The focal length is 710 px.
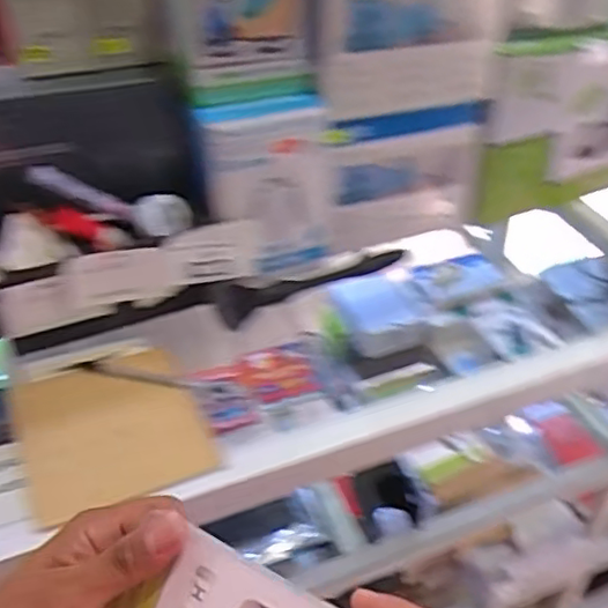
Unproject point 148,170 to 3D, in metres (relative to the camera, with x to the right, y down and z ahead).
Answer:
(-0.174, -0.151, 0.827)

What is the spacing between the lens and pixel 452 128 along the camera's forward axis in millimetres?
729

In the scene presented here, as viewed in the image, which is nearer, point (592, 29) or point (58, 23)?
point (58, 23)

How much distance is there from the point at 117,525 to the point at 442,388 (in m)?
0.34

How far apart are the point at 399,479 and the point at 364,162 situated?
351 mm

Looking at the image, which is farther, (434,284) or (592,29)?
(434,284)

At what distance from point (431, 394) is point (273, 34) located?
1.099 ft

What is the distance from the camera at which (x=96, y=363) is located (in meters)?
0.63

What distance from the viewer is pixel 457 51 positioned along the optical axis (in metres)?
0.67

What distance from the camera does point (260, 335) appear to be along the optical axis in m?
0.98

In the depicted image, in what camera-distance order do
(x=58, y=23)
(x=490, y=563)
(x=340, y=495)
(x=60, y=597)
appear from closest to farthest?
(x=60, y=597) → (x=58, y=23) → (x=340, y=495) → (x=490, y=563)

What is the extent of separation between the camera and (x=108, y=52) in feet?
2.05

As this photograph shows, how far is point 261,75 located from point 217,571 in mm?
437

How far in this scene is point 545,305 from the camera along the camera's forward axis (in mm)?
1017

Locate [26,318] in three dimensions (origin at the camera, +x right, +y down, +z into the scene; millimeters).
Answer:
(-232, 13, 619)

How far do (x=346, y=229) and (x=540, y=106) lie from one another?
24.4 cm

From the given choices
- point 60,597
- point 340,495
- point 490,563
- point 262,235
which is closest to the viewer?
point 60,597

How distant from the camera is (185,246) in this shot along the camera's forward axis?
25.41 inches

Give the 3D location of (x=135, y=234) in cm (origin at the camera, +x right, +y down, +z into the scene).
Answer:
(-14.7, -6.2, 64.6)

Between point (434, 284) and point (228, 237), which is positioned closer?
point (228, 237)

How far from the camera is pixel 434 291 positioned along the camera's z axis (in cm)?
100.7

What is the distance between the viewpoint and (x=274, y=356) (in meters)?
0.97

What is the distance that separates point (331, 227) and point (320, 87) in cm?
14.1
